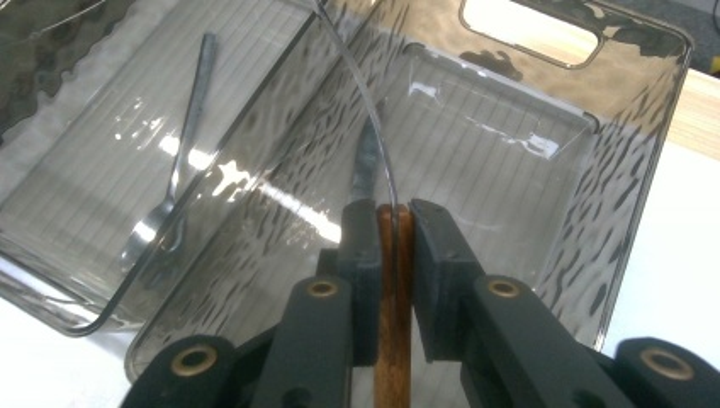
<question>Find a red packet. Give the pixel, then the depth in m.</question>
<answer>No red packet visible.</answer>
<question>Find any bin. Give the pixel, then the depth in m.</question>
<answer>x=593, y=213, 0.19 m</answer>
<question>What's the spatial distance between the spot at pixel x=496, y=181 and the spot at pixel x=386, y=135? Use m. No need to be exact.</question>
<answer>0.08</answer>
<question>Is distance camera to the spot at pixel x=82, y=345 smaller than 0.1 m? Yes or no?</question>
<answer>No.</answer>
